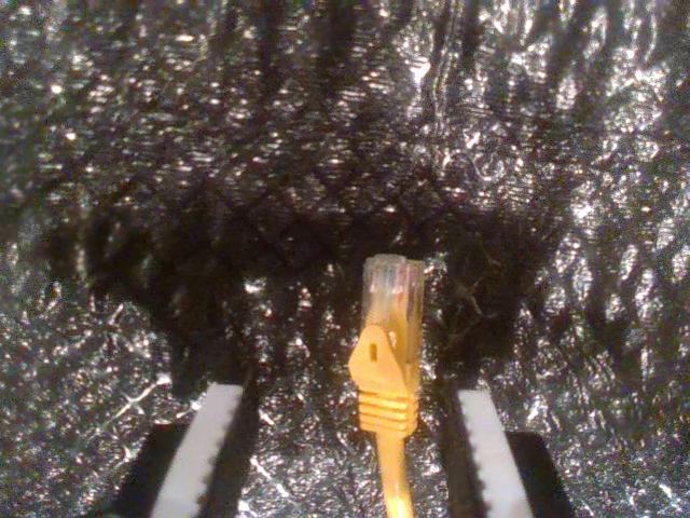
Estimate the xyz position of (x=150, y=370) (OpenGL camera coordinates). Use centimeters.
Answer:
(-4.2, -2.4, -13.8)

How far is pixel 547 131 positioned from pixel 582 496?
90 millimetres

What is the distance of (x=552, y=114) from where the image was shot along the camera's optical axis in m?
0.13

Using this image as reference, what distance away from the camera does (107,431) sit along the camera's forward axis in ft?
0.47

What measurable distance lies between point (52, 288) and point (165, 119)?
0.135 feet

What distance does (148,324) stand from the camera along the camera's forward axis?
0.14 m

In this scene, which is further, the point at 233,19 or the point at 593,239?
the point at 593,239

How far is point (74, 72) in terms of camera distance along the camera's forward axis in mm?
119

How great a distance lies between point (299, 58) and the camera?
0.12 metres

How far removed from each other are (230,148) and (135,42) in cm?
2.4

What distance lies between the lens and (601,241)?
0.14 m

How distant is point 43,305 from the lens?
0.432 ft

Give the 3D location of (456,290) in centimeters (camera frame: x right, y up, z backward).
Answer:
(2.2, -0.7, -14.0)

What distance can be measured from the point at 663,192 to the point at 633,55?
1.15 inches

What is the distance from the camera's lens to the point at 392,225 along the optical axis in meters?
0.13

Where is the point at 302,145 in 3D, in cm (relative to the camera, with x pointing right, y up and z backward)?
(-1.0, 2.2, -12.7)

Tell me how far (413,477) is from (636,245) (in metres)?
0.07

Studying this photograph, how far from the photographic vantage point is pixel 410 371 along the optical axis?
135 mm

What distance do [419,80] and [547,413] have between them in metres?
0.08
